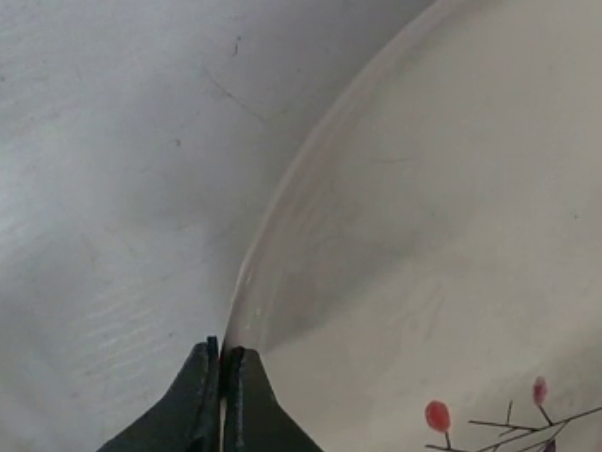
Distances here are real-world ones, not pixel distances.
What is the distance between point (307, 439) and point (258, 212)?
10.5 centimetres

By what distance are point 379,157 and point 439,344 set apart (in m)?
0.071

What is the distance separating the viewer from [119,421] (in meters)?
0.205

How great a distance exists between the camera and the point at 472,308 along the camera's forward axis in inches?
8.43

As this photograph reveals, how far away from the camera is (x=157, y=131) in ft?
0.565

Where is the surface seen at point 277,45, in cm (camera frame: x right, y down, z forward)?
(-0.6, -4.5, 17.2)

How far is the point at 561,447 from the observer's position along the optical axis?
258mm

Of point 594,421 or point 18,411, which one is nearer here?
point 18,411

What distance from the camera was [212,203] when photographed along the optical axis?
18.4 cm

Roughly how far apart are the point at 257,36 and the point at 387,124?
0.040 meters

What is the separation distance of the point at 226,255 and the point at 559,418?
14.6 cm

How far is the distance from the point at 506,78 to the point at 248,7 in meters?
0.070

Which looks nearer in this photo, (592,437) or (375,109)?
(375,109)

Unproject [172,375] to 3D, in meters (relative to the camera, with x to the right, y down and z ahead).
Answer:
(-0.040, 0.046, 0.204)

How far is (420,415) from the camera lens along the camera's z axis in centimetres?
23.0

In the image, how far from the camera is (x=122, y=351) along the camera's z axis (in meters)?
0.196

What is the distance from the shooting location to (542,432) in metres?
0.252

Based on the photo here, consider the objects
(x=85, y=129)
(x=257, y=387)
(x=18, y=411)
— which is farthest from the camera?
(x=18, y=411)

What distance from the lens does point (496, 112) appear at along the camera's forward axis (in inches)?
7.33

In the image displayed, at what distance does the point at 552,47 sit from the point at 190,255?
111 millimetres

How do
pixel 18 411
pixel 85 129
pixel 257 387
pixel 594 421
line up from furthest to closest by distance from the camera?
pixel 594 421, pixel 18 411, pixel 85 129, pixel 257 387

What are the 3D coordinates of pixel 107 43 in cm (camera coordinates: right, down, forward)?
(-4.6, -4.3, 16.1)

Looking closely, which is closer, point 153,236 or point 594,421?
point 153,236
